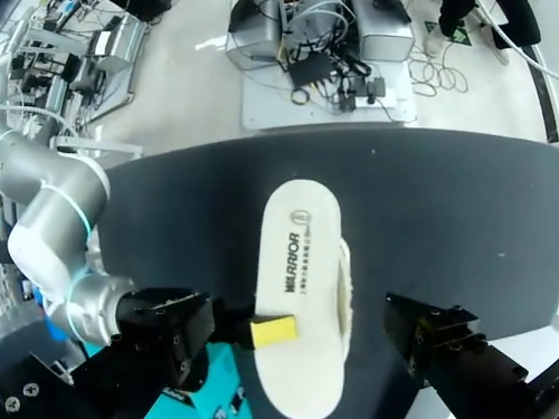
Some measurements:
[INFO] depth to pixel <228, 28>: 748 mm.
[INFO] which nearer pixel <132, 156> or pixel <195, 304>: Pixel <195, 304>.
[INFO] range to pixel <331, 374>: 178 mm.
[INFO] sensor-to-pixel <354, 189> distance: 336 mm.
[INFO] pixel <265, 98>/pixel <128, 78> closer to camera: Pixel <265, 98>.
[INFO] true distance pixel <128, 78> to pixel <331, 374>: 1992 mm.
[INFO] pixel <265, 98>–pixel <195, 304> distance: 1105 mm.
